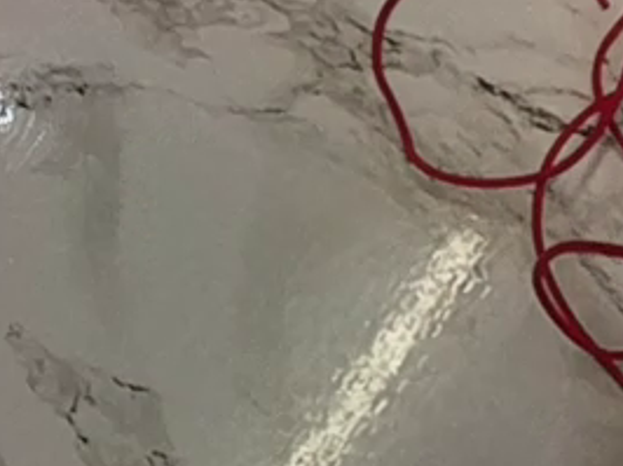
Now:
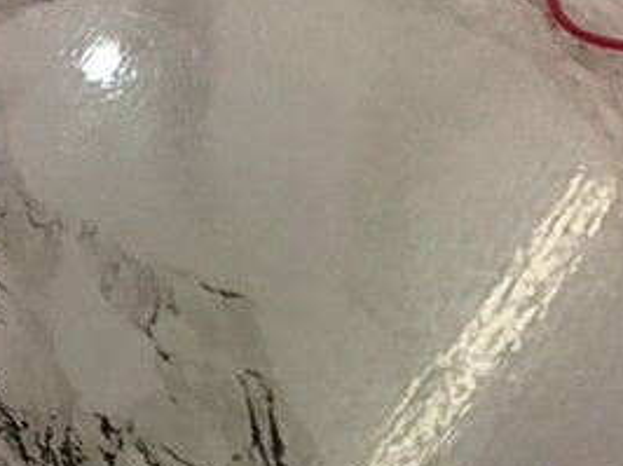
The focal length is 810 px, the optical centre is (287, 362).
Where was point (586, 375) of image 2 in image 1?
[431, 452]
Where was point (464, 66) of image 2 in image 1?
[332, 196]
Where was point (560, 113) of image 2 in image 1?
[411, 236]
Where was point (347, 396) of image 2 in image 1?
out of view
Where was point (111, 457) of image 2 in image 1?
out of view
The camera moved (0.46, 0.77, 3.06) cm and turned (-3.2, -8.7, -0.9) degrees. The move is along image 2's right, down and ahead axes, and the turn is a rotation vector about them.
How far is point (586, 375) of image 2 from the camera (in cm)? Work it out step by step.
Same point in image 1: (431, 452)
Lens distortion: too large to triangulate
Depth ≈ 12.4 cm
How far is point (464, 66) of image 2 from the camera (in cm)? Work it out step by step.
Same point in image 1: (332, 196)
Lens distortion: too large to triangulate
Depth ≈ 13.4 cm
